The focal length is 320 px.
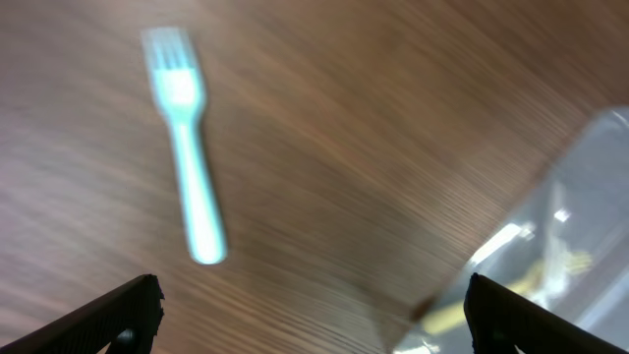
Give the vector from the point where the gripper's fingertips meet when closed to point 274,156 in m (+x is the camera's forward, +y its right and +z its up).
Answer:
(0.128, -0.027, 0.048)

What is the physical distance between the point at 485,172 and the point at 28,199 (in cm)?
32.8

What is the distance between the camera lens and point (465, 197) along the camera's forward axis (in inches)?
10.21

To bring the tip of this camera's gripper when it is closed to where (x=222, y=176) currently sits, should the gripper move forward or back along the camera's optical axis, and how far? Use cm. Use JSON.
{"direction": "forward", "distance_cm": 12.6}

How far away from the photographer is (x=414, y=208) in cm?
25.5

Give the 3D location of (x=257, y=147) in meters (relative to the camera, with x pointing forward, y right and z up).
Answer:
(0.220, -0.039, 0.021)

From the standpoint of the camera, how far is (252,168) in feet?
0.73

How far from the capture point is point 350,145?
230 mm

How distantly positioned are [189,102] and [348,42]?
0.11m

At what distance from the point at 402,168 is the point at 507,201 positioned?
10.3cm

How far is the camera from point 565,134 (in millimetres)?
259

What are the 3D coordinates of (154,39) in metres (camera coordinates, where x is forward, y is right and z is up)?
(0.190, -0.096, 0.083)

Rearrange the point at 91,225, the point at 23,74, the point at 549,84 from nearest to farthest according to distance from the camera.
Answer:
1. the point at 23,74
2. the point at 91,225
3. the point at 549,84

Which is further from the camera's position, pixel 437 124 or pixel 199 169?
pixel 437 124

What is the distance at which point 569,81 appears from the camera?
0.804 ft

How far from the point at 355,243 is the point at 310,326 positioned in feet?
0.28

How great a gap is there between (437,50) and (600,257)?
0.871 ft

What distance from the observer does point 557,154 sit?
26.3 centimetres

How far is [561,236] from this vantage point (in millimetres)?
290

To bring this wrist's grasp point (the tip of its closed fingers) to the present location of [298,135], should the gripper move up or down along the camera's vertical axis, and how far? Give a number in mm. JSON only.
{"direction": "up", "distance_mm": 63}

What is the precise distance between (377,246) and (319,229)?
0.169 feet

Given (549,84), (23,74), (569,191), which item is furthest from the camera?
(569,191)

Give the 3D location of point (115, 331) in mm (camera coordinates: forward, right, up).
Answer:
(75, -47, -36)

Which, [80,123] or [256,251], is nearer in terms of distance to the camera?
[80,123]

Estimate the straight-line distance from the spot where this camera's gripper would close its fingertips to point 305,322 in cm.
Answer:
19.5

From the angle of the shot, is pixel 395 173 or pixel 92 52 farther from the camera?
pixel 395 173

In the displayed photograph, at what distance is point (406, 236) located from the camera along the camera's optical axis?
10.27 inches
